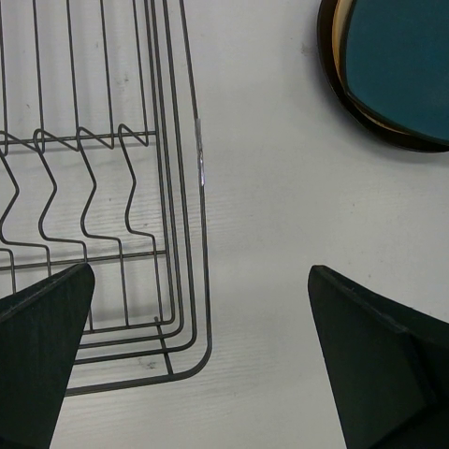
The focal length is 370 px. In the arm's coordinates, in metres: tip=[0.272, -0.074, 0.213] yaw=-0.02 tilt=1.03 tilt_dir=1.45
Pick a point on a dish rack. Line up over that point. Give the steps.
Dish rack: pixel (61, 153)
Where the gripper would land: (175, 276)
Offset right in the picture ≈ -0.108 m
Offset up in the picture ≈ 0.113 m
Picture right, in the arm's axes = (cos(yaw), sin(yaw)) = (cos(-0.02), sin(-0.02)) = (1.000, -0.020)
Picture up, in the arm's axes = (-sin(yaw), cos(yaw)) = (0.020, 1.000)
Move = offset right * picture right + offset up * picture up = -0.108 * (1.000, -0.020) + 0.113 * (0.020, 1.000) = (-0.106, 0.115) m
New position = tip + move = (0.272, -0.074) + (-0.106, 0.115) = (0.166, 0.041) m
Length of the move = sqrt((-0.106)^2 + 0.115^2) = 0.156 m
Already lined up (within 0.02 m)? 0.156 >= 0.02, so no
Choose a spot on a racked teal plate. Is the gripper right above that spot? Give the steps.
Racked teal plate: pixel (430, 65)
Where the gripper would land: (175, 276)
Offset right in the picture ≈ 0.246 m
Offset up in the picture ≈ 0.207 m
Picture right, in the arm's axes = (cos(yaw), sin(yaw)) = (cos(-0.02), sin(-0.02)) = (1.000, -0.020)
Picture up, in the arm's axes = (-sin(yaw), cos(yaw)) = (0.020, 1.000)
Move = offset right * picture right + offset up * picture up = 0.246 * (1.000, -0.020) + 0.207 * (0.020, 1.000) = (0.250, 0.202) m
New position = tip + move = (0.272, -0.074) + (0.250, 0.202) = (0.522, 0.128) m
Length of the move = sqrt(0.250^2 + 0.202^2) = 0.321 m
Lined up (within 0.02 m)? 0.321 >= 0.02, so no
